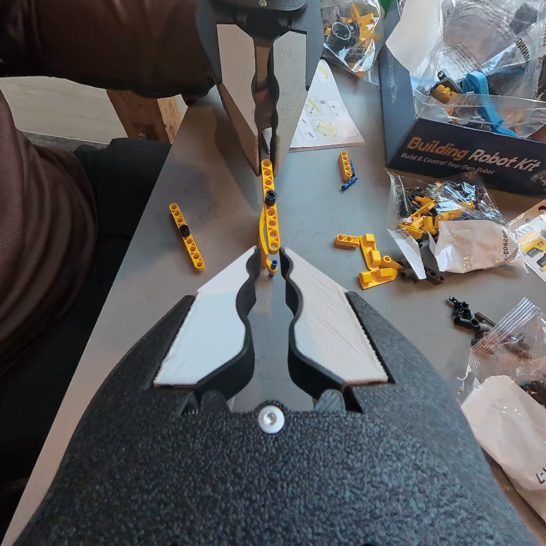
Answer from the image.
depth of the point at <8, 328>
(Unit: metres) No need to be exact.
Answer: That's 0.21m.
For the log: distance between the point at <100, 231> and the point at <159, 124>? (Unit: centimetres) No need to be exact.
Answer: I'd say 87cm.
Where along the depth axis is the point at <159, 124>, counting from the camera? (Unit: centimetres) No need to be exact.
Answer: Roughly 94cm.
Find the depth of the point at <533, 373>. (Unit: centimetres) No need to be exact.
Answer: Its depth is about 18cm.
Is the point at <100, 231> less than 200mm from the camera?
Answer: no
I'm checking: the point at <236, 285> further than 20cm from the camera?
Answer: no
